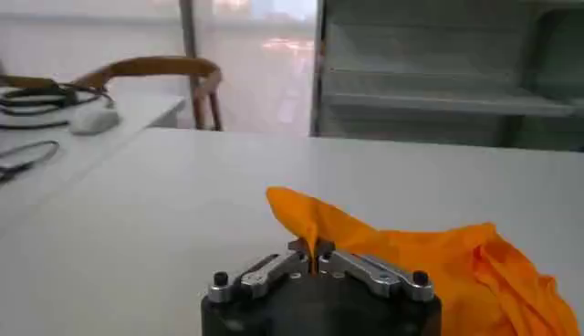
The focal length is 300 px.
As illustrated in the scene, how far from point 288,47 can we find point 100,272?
59.18 inches

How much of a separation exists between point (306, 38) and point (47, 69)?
152.2 cm

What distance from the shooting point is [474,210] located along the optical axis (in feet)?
1.29

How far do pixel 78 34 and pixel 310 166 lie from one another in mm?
1838

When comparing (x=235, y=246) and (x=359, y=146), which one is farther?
(x=359, y=146)

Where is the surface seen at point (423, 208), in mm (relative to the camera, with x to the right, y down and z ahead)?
(171, 48, 393)

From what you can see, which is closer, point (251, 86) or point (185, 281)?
point (185, 281)

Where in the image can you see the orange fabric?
(401, 251)

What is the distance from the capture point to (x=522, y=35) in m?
1.28

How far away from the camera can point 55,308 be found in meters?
0.25

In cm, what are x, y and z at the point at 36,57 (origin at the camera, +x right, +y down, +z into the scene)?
(-148.0, -65.5, 172.3)

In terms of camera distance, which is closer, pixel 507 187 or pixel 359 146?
pixel 507 187

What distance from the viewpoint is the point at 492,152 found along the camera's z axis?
1.836ft

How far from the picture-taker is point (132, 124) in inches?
24.43

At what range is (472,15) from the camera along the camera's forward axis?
125.7 cm

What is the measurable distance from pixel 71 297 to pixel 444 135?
1.57m

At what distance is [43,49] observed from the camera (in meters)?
1.70

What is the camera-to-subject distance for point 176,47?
164.3 cm
